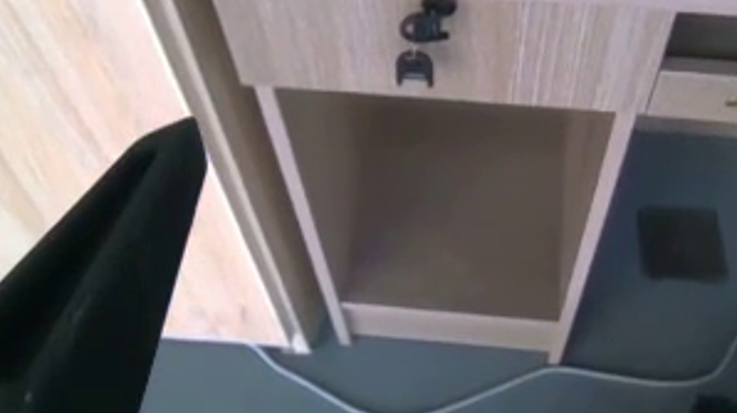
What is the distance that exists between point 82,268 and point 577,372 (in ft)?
3.029

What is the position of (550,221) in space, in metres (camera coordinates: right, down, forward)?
(0.214, 0.018, 0.939)

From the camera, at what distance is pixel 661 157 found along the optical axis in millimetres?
1111

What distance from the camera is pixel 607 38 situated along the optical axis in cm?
47.1

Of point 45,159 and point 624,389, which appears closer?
point 45,159

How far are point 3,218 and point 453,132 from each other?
518 millimetres

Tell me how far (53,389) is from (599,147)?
23.29 inches

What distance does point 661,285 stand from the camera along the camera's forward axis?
3.317 feet

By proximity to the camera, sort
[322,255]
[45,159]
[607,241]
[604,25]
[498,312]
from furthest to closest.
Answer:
[607,241]
[498,312]
[322,255]
[45,159]
[604,25]

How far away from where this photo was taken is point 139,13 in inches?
18.77

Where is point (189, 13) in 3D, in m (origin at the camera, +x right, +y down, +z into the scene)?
(-0.108, -0.117, 0.500)

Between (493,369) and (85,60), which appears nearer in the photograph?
(85,60)

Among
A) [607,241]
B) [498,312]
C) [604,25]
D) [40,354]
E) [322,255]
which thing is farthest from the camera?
[607,241]

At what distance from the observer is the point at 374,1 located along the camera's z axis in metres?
0.468

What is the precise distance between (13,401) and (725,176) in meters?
1.138

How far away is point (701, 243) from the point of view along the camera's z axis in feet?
3.409

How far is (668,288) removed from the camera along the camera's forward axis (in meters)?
1.008

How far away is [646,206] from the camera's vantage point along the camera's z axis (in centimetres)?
107.2

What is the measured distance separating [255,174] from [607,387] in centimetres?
53.3

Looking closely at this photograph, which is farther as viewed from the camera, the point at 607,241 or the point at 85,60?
the point at 607,241

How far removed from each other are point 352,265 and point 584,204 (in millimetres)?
306

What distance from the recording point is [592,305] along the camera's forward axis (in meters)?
1.005

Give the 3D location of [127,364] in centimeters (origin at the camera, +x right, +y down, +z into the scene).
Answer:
(-3.0, 2.0, 10.5)
